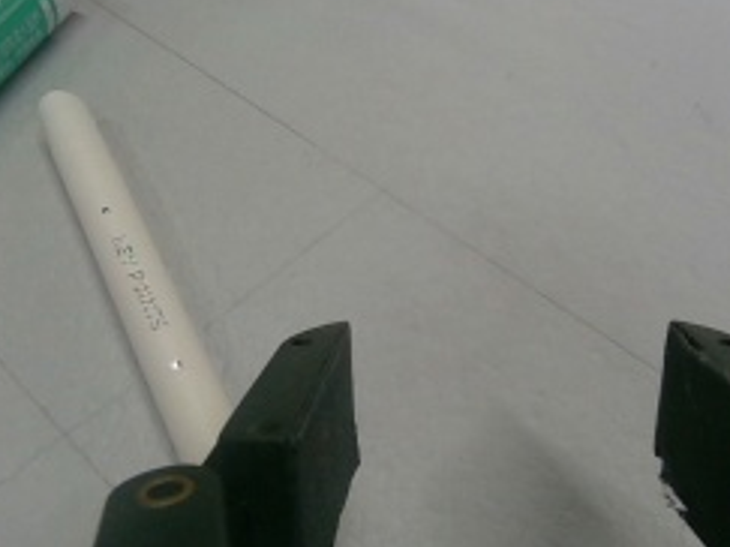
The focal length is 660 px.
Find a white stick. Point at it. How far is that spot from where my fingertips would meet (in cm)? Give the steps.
Where the fingertips would meet: at (501, 373), depth ≈ 11.2 cm
White stick: at (178, 374), depth ≈ 12.6 cm
Forward = object depth - fingertip depth = 12.6 - 11.2 = 1.4 cm
Right of the fingertips ≈ -6.1 cm
Down from the fingertips ≈ 0.1 cm
Total distance = sqrt(forward^2 + right^2 + down^2) = sqrt(1.4^2 + (-6.1)^2 + 0.1^2) = 6.3 cm
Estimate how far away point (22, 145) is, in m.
0.176
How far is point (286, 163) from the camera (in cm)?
17.5
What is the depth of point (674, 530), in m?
0.125
